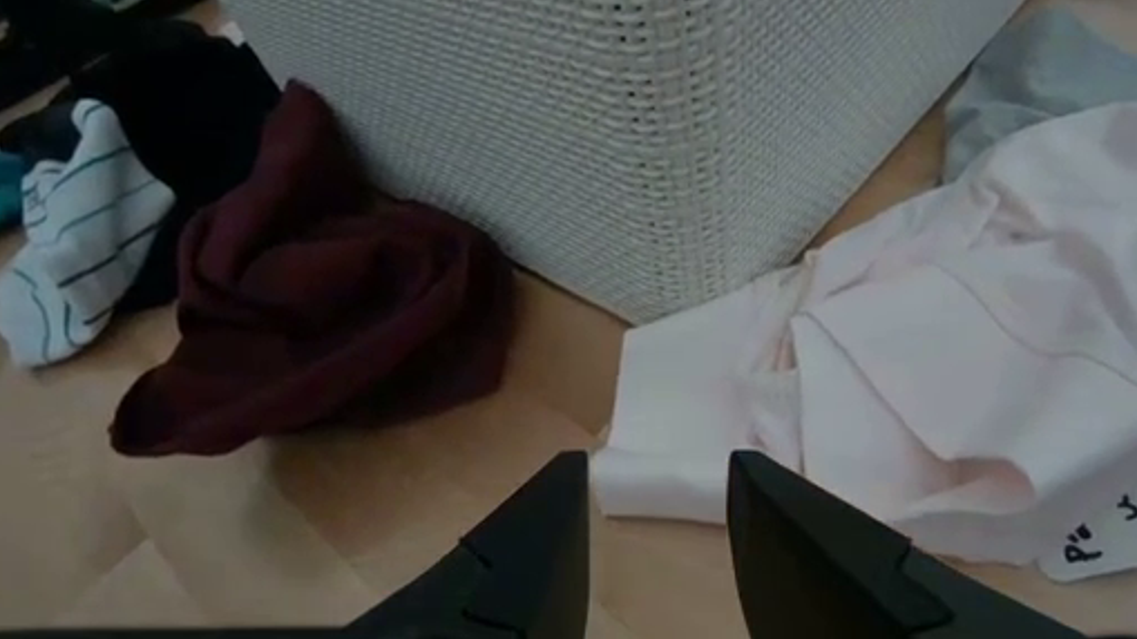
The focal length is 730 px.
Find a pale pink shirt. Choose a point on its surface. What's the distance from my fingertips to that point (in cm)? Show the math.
Where the fingertips would meet: at (657, 475), depth ≈ 10.9 cm
Pale pink shirt: at (986, 349), depth ≈ 21.1 cm
Ahead = object depth − fingertip depth = 21.1 − 10.9 = 10.2 cm
Right of the fingertips ≈ 10.6 cm
Down from the fingertips ≈ -1.9 cm
Straight-line distance = √(ahead² + right² + down²) = √(10.2² + 10.6² + (-1.9)²) = 14.8 cm
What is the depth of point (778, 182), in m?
0.241
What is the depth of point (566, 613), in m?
0.077
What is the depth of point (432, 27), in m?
0.221
